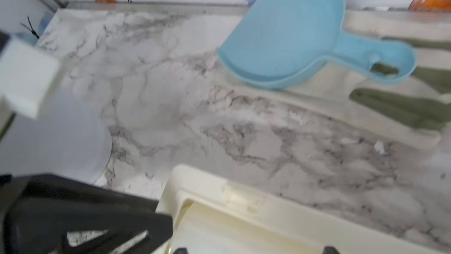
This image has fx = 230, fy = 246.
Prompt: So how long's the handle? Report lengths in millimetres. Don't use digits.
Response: Seventy-four millimetres

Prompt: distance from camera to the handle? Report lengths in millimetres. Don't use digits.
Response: Two hundred sixteen millimetres

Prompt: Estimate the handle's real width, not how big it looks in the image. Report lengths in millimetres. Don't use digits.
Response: Thirty-four millimetres

